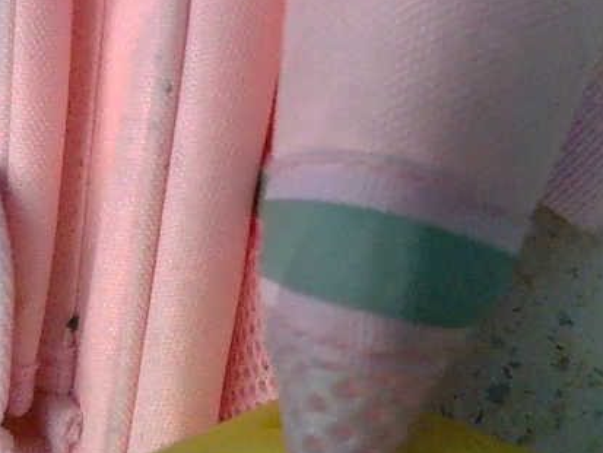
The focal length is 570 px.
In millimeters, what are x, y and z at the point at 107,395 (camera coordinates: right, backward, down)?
(-35, -106, 31)

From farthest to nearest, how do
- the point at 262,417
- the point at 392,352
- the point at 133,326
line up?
the point at 133,326, the point at 262,417, the point at 392,352

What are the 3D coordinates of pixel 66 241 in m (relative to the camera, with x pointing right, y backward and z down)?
(-0.045, -0.112, 0.003)

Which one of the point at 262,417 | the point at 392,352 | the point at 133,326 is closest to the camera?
the point at 392,352

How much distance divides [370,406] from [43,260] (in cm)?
7.5

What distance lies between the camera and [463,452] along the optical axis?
6.9 cm

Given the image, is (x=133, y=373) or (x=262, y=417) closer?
(x=262, y=417)

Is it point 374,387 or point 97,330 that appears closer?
point 374,387

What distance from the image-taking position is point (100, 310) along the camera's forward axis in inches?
4.16

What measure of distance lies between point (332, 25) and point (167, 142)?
0.133 ft

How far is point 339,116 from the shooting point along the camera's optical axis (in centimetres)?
6.1

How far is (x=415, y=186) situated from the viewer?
5.8cm

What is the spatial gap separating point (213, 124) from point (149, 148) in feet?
0.04

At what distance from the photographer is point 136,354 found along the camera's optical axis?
0.335ft

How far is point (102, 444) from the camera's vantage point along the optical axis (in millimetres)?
109

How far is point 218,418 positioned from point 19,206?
0.05m

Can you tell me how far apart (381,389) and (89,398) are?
72mm

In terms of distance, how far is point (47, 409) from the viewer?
4.59 inches

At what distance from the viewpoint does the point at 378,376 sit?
0.06 metres

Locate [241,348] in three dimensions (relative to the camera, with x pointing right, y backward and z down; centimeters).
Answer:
(-1.1, -10.3, 2.2)

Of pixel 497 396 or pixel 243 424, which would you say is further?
pixel 497 396

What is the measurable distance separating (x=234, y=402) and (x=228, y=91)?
55 mm

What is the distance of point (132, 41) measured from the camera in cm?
9.4
